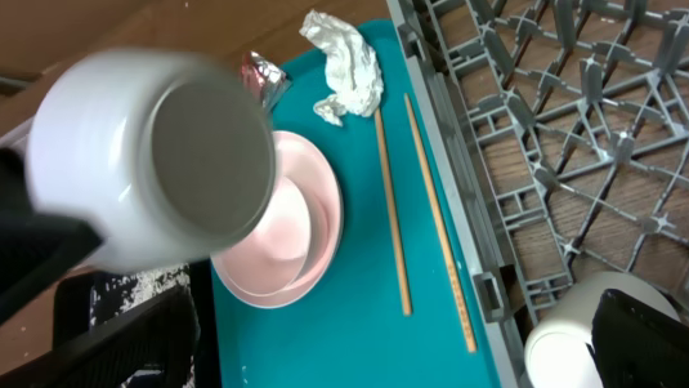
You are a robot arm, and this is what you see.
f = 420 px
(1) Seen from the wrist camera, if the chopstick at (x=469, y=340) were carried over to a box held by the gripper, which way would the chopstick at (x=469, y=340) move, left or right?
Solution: left
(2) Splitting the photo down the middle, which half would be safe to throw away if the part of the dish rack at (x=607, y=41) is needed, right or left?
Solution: left
